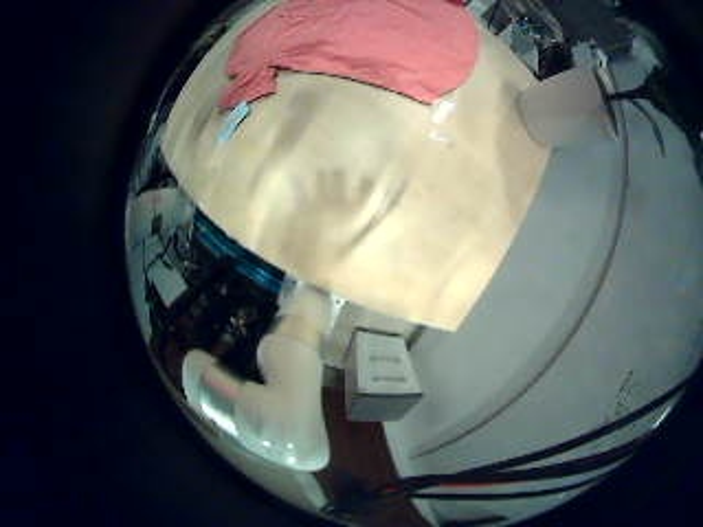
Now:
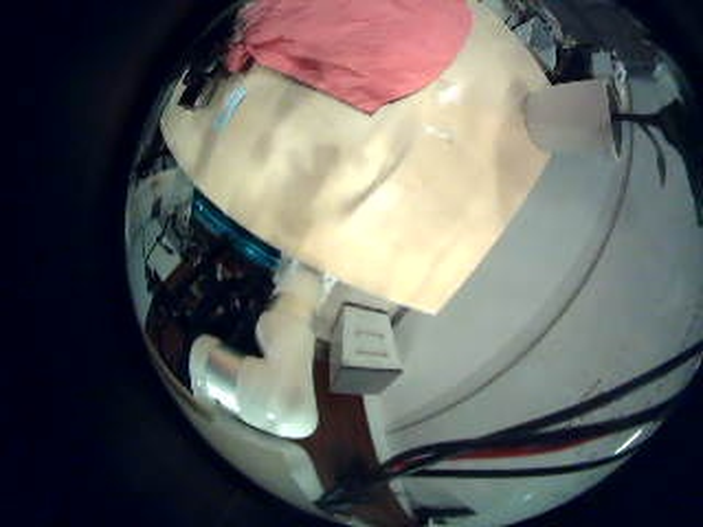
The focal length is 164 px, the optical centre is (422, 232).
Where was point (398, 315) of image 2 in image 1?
[415, 334]
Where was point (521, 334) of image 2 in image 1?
[546, 342]
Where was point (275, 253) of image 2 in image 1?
[279, 274]
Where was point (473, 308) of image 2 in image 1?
[492, 322]
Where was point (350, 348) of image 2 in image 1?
[365, 374]
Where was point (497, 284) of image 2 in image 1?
[515, 293]
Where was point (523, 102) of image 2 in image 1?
[517, 101]
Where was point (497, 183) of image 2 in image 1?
[504, 184]
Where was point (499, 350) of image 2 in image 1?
[524, 361]
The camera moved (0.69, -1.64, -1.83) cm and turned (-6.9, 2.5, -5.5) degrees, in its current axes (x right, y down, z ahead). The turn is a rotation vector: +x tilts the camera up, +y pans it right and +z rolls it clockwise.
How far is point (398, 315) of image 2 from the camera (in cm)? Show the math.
Match in image 1: (415, 334)
Lens distortion: too large to triangulate
Estimated depth ~ 123.2 cm
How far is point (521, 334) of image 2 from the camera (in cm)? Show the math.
Match in image 1: (546, 342)
Lens distortion: too large to triangulate
Estimated depth ~ 57.7 cm
